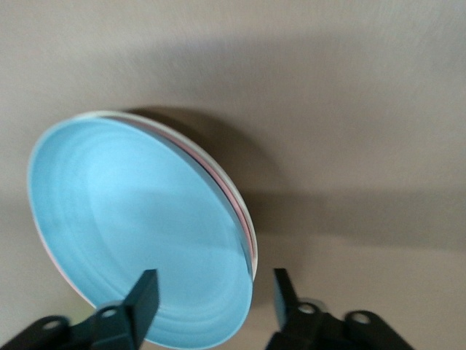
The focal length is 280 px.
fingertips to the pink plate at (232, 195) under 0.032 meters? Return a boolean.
false

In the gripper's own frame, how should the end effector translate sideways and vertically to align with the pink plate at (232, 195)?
right 0.010 meters, up 0.046 meters

